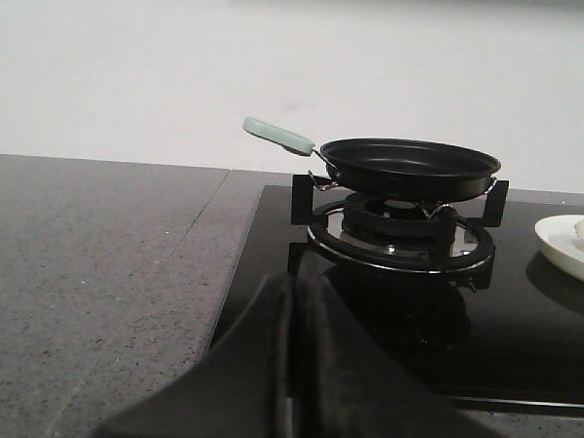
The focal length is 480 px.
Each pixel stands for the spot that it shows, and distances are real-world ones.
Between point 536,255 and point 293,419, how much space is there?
0.433 metres

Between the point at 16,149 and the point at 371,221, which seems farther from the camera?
the point at 16,149

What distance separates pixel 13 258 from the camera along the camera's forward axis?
15.77 inches

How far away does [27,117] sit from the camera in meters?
0.716

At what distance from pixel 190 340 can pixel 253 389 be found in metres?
0.241

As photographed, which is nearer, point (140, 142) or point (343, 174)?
point (343, 174)

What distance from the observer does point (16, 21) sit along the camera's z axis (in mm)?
667

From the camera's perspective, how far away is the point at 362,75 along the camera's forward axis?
688mm

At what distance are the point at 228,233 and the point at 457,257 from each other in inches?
8.53

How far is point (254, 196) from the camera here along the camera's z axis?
60.4 cm

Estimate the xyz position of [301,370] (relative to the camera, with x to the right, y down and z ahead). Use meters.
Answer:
(0.002, 0.031, 0.099)

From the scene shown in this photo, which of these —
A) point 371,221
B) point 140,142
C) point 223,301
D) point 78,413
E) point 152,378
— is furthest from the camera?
point 140,142

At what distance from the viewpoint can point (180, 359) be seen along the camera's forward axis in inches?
11.02

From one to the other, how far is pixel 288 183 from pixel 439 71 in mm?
273

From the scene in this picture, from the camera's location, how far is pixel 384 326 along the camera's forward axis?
320 mm

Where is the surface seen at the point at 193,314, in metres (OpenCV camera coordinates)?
(-0.066, 0.064, 0.327)

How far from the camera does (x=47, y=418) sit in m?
0.234

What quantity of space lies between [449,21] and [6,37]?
2.041 ft

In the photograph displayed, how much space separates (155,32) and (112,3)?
0.218ft

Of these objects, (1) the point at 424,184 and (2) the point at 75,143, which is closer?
(1) the point at 424,184

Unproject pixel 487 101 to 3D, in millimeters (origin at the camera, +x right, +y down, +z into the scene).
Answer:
(289, -173, 699)

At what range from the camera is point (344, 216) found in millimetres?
467

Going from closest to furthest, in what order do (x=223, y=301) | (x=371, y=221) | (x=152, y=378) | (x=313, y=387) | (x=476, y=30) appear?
(x=313, y=387) < (x=152, y=378) < (x=223, y=301) < (x=371, y=221) < (x=476, y=30)
